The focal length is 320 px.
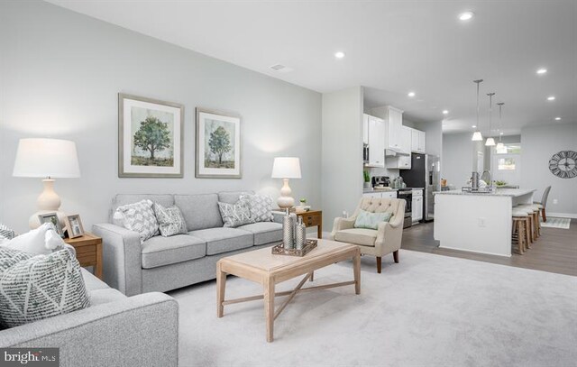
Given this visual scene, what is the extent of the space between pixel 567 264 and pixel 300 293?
365 centimetres

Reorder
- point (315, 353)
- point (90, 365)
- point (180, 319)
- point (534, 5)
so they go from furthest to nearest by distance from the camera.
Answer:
1. point (534, 5)
2. point (180, 319)
3. point (315, 353)
4. point (90, 365)

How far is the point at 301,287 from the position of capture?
3055 mm

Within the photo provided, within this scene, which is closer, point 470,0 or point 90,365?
point 90,365

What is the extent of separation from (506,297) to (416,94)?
13.2ft

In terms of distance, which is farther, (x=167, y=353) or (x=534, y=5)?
(x=534, y=5)

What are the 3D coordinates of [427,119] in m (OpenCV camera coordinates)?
(3.66, -1.68, 8.45)

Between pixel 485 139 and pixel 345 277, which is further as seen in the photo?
pixel 485 139

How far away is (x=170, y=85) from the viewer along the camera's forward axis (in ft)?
12.6

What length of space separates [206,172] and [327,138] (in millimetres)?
2578

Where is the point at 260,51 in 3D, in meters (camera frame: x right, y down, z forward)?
(-0.36, -1.67, 4.08)

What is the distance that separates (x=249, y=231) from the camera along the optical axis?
11.9 ft

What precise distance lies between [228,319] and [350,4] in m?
2.91

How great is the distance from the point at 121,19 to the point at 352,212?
4.23 metres

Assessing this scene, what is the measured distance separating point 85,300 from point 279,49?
3552mm

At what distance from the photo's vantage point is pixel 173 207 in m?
3.46

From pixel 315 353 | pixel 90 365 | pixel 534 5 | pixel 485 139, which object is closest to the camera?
pixel 90 365

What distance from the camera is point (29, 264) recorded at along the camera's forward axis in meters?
1.07

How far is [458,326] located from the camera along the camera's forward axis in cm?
235

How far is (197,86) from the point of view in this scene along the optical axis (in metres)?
4.13

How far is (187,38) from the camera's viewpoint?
3695mm

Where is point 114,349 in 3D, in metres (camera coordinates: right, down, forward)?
(-0.62, 0.59, 1.15)

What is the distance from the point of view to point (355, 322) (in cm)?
241
